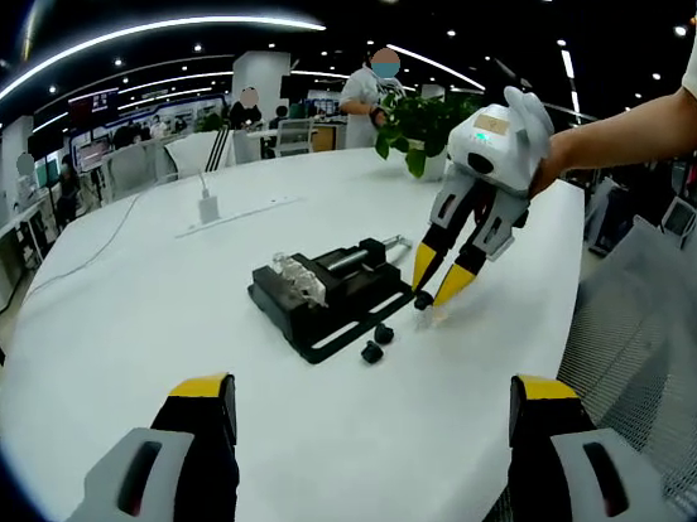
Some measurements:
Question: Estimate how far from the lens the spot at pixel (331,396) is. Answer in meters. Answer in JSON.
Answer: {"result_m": 0.194}

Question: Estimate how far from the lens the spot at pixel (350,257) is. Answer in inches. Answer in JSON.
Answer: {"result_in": 11.8}

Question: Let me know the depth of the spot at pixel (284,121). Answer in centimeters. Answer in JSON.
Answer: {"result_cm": 304.3}

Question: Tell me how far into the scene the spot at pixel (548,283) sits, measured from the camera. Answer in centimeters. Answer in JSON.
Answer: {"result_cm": 33.1}

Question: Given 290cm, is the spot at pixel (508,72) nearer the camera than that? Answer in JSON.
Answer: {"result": true}

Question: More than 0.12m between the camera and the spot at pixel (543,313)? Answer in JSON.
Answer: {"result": true}

